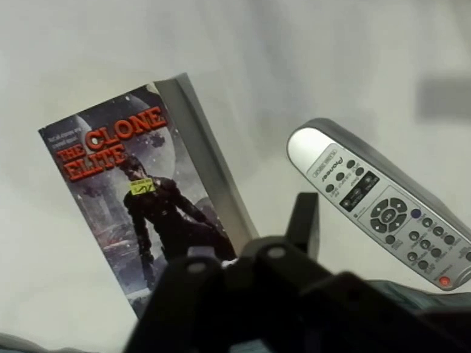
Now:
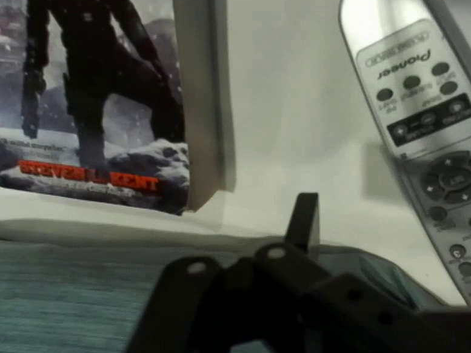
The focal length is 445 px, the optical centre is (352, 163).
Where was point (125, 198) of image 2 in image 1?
hidden
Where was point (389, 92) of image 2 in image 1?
[331, 186]
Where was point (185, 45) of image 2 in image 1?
[218, 206]
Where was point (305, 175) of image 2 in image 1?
hidden
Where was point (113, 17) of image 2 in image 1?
[177, 207]
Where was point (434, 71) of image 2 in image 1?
[348, 166]
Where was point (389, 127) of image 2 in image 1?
[340, 203]
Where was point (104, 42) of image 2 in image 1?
[176, 222]
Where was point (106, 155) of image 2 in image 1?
hidden
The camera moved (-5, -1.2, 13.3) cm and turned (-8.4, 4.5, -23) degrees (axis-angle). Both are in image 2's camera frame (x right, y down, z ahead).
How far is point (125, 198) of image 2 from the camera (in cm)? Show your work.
Same point in image 1: hidden, so can't triangulate
Depth by eye ~ 20.6 cm
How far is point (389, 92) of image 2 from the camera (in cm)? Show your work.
Same point in image 1: (331, 186)
Lens distortion: small
With the camera's turn undone = (331, 186) rotated by (8.4, -4.5, 23) degrees = (302, 105)
Parallax in x = 302 - 389 = -87 px
Pixels from centre = 302 - 352 = -50 px
Depth = (focal length * move right - pixels from centre * move ahead) / parallax = (445 * (-5) - (-50) * 13.3) / (-87) = (-2225 - (-665)) / (-87) = -1560 / (-87) = 17.9 cm
